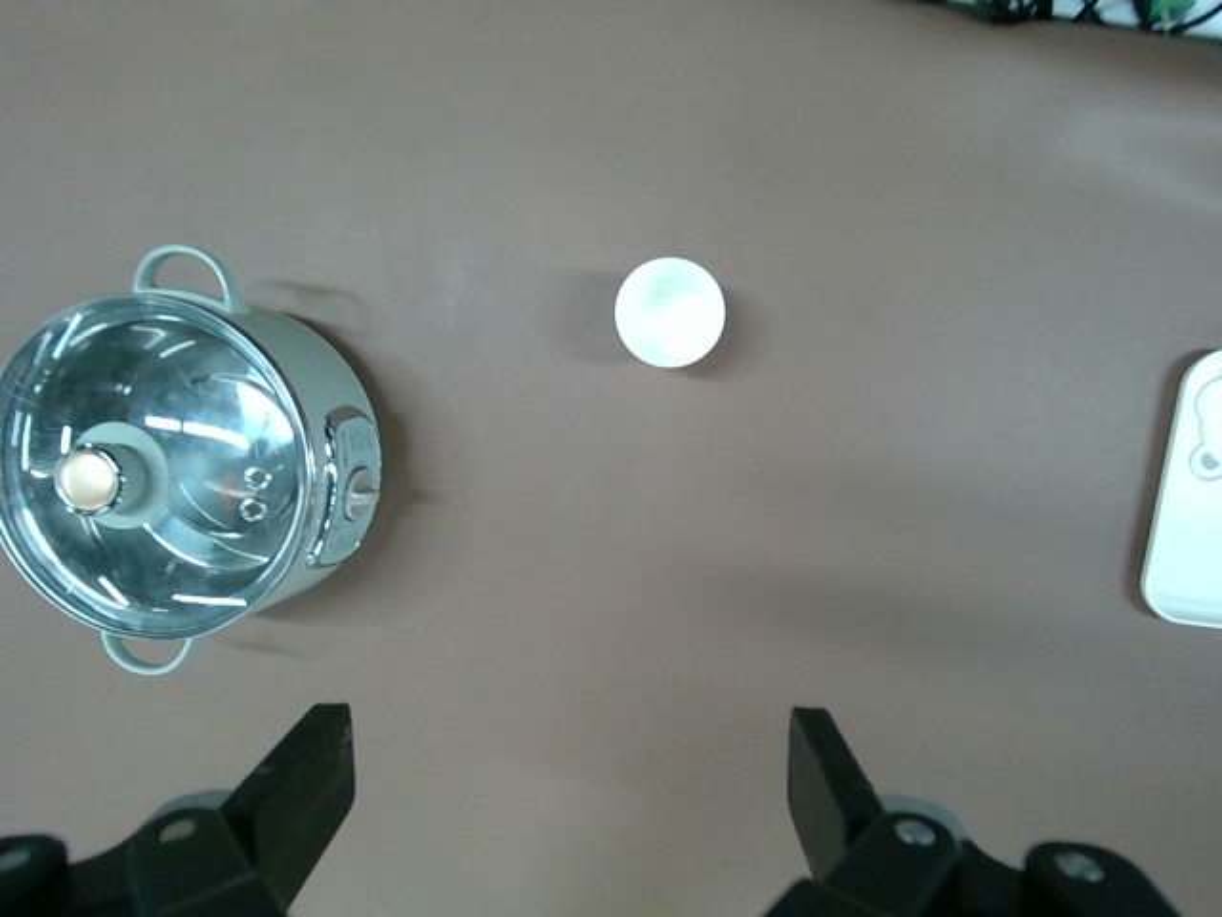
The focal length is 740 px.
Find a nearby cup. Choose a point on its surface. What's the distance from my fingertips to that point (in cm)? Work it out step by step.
Where the fingertips would meet: at (570, 746), depth ≈ 16.4 cm
Nearby cup: at (669, 308), depth ≈ 54.1 cm
Ahead = object depth - fingertip depth = 54.1 - 16.4 = 37.7 cm
Right of the fingertips ≈ 4.8 cm
Down from the fingertips ≈ -17.8 cm
Total distance = √(ahead² + right² + down²) = √(37.7² + 4.8² + (-17.8)²) = 42.0 cm
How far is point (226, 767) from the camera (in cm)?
67.2
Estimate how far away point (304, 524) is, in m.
0.509
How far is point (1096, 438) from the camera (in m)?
0.594
